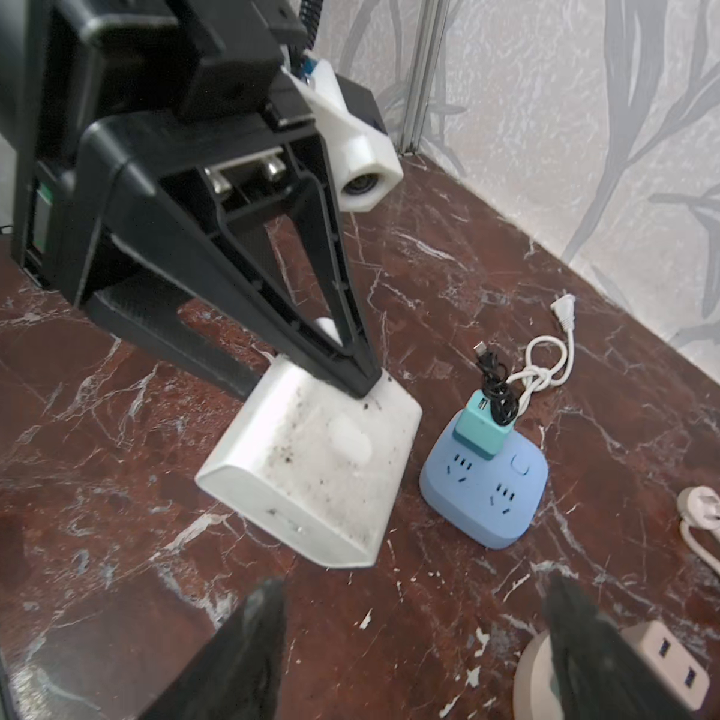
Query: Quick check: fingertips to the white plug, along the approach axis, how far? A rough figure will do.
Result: 3 cm.
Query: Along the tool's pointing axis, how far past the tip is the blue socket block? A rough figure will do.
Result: 20 cm.
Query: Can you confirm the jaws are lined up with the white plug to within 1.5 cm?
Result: No.
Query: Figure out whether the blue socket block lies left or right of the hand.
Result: Right.
